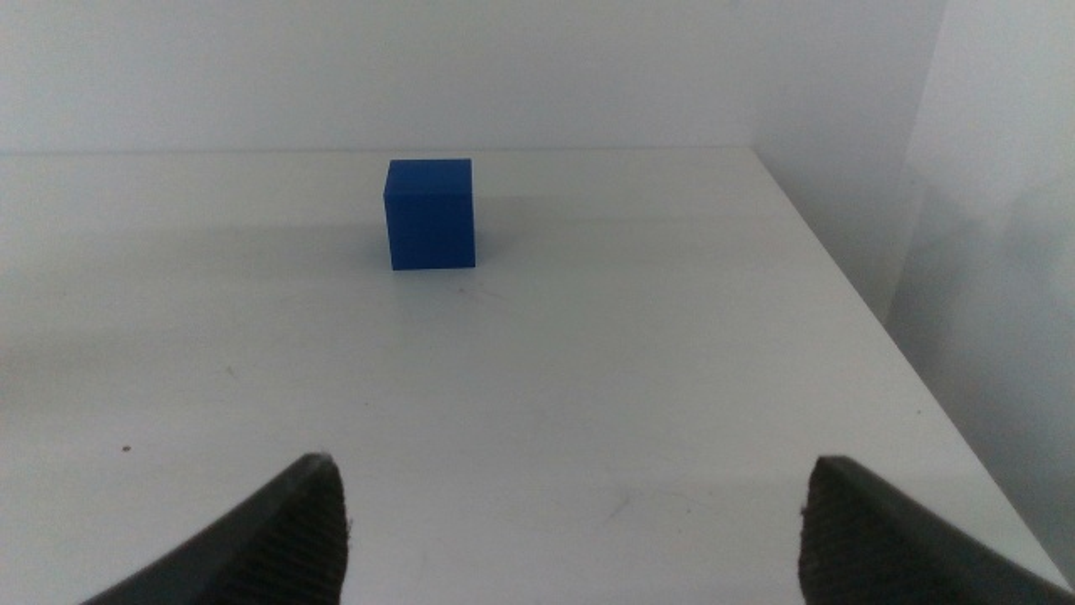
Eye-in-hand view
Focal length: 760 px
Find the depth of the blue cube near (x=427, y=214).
It's about 0.449 m away.

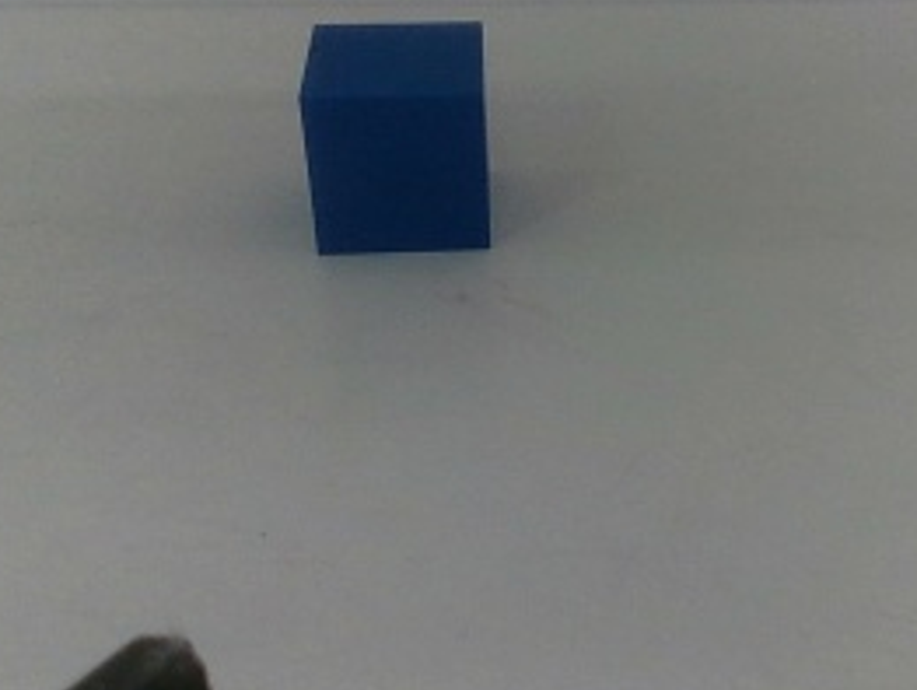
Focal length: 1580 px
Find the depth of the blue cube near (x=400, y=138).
It's about 0.449 m away.

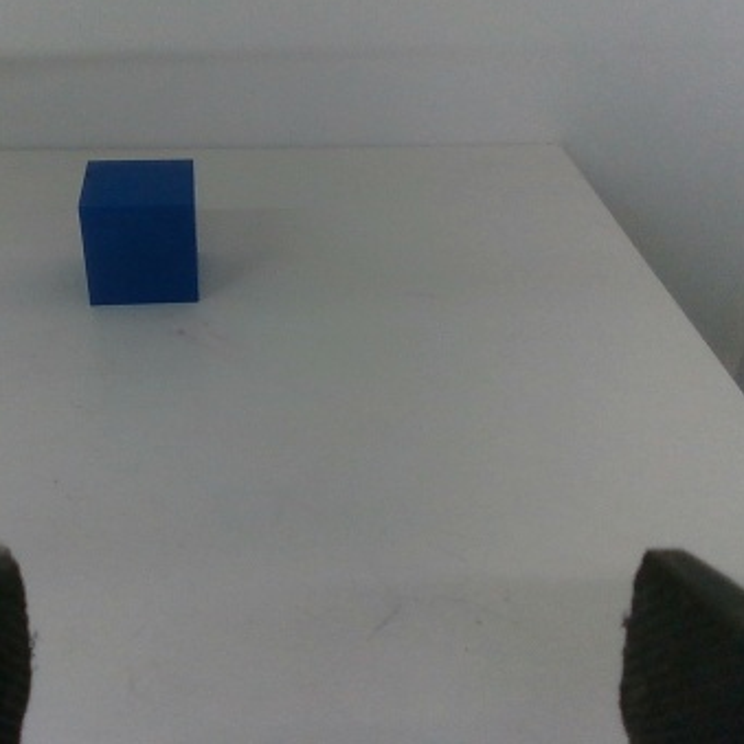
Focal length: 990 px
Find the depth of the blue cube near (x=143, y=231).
It's about 0.449 m away.

